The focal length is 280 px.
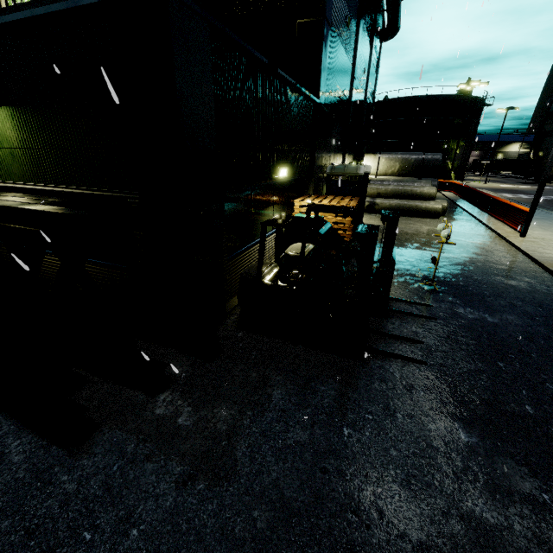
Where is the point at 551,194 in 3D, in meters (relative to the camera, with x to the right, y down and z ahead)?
(31.12, -9.23, 31.27)

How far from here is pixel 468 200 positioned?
2220 cm

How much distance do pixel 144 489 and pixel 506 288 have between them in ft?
31.0

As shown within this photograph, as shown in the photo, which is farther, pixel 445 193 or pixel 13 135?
pixel 445 193

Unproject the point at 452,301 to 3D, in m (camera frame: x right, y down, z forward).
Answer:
(4.44, 0.62, 6.99)

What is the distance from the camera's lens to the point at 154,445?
338 centimetres

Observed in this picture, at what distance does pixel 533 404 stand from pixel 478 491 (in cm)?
197

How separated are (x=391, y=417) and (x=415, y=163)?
2190 cm

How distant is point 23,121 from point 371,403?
7840 millimetres

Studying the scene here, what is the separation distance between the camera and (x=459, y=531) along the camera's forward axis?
265 centimetres

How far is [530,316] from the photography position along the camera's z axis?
20.9ft

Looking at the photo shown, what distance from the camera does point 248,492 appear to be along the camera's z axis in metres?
2.93

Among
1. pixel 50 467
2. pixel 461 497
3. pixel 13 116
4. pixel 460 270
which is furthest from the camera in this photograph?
pixel 460 270

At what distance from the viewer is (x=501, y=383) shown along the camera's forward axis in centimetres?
444

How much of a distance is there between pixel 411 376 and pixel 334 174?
935cm

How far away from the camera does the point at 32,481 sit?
9.78 ft

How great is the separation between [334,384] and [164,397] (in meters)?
2.58

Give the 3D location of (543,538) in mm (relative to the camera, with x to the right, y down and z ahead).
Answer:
(2533, 2484, 2619)

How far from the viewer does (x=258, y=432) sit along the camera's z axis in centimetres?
356

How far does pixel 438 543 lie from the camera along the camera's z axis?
8.44 ft

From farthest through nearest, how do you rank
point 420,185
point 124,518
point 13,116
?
point 420,185 → point 13,116 → point 124,518

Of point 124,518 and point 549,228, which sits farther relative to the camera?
point 549,228

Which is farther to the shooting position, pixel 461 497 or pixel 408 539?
pixel 461 497
